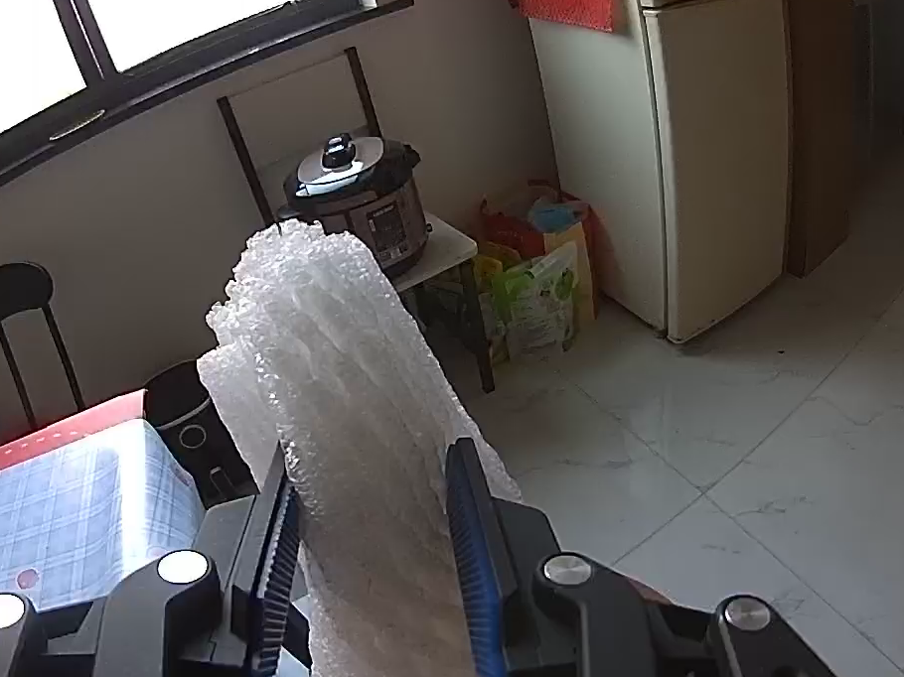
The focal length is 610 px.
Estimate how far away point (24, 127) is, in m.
1.299
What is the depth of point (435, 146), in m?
1.626
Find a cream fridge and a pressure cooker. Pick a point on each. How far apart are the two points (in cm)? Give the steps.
Cream fridge: at (671, 109), depth ≈ 109.7 cm
Pressure cooker: at (356, 185), depth ≈ 116.4 cm
Gap in the image plane ≈ 66.0 cm
Depth gap = 116.4 − 109.7 = 6.7 cm
Straight-line distance = √(gap in the image plane² + depth gap²) = √(66.0² + 6.7²) = 66.3 cm
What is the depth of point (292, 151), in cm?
148.5
